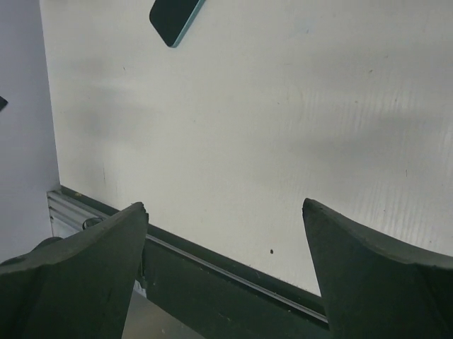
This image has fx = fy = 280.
<question>Right or left: which way to slide the gripper toward the phone at (172, 17)?</question>
<answer>left</answer>
<question>Along the gripper's pointing direction, would the phone at (172, 17) lie beyond a 200 mm advance? (yes/no)</question>
<answer>yes</answer>
